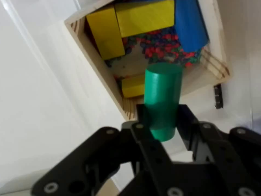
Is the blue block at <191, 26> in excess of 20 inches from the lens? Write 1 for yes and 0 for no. 0
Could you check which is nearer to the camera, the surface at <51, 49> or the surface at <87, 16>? the surface at <87, 16>
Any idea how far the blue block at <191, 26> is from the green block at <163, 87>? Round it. 4 inches
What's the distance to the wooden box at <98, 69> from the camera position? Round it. 8 inches
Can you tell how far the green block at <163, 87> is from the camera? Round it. 6 inches
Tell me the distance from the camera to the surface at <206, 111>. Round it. 13 inches
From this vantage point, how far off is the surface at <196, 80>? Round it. 9 inches
